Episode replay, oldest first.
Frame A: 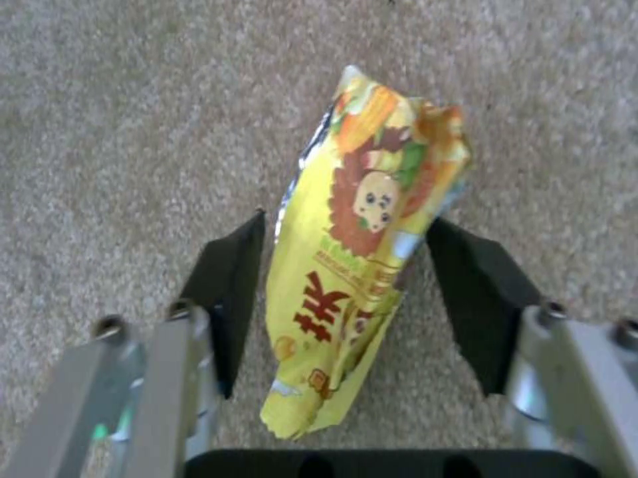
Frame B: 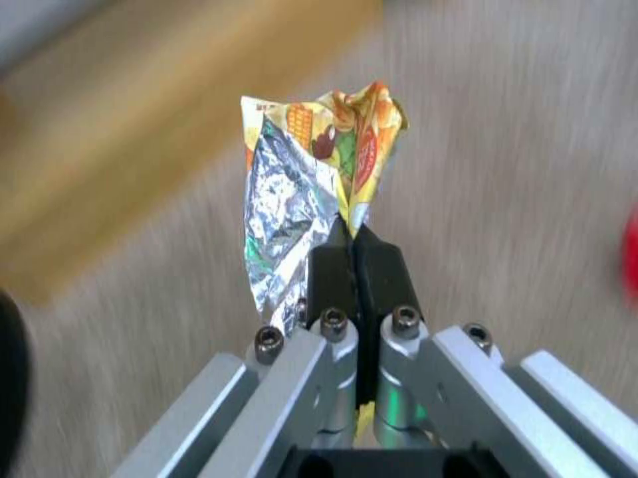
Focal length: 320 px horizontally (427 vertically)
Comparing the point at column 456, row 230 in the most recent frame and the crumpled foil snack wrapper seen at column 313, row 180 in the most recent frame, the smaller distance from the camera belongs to the crumpled foil snack wrapper seen at column 313, row 180 in the most recent frame.
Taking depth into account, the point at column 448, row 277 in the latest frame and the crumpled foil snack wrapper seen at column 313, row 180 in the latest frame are 9 inches apart.
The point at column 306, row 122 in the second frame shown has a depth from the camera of 6 inches.
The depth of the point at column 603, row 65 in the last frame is 15 inches.
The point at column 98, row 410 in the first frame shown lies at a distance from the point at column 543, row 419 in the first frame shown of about 4 inches.
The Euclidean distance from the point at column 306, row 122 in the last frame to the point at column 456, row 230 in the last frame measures 10 inches.
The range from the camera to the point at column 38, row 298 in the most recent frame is 16 inches.
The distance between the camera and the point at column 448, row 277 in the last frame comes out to 13 inches.
